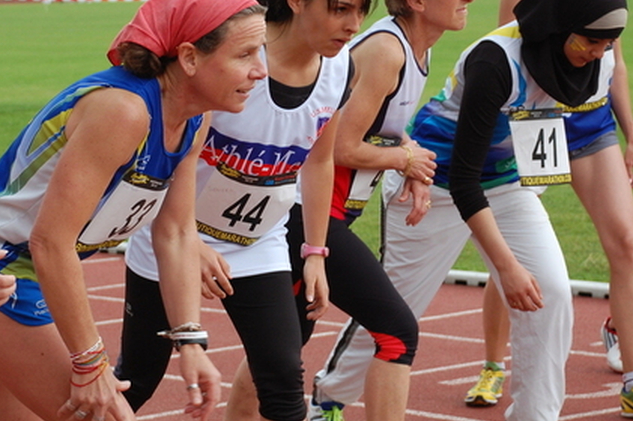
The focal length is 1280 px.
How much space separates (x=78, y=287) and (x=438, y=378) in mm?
3547

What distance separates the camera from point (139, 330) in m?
4.18

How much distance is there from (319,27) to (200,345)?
1.22 meters

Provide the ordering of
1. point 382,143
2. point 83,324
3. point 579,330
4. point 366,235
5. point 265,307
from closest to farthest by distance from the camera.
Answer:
point 83,324
point 265,307
point 382,143
point 579,330
point 366,235

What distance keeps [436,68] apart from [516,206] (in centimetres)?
1634

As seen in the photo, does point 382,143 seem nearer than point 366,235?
Yes

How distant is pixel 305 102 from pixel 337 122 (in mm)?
363

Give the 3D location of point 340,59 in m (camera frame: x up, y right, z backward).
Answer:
(0.52, 0.08, -4.43)

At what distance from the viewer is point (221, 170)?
419cm

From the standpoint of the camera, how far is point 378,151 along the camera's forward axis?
4.82 metres

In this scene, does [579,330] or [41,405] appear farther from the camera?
[579,330]

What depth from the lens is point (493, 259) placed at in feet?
15.3

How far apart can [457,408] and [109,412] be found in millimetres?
2995

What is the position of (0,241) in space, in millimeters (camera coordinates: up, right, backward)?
(-83, -853, -3448)

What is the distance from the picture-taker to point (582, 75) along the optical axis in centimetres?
518

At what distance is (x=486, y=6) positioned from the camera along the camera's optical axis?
35210 millimetres

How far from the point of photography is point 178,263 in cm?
364

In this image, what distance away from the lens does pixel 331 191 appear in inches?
178

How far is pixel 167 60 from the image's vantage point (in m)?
3.35

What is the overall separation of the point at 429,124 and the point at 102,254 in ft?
15.8

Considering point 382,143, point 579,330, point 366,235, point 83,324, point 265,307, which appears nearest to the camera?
point 83,324

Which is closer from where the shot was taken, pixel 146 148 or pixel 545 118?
pixel 146 148

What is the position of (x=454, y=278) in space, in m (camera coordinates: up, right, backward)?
(-0.46, 0.93, -8.64)
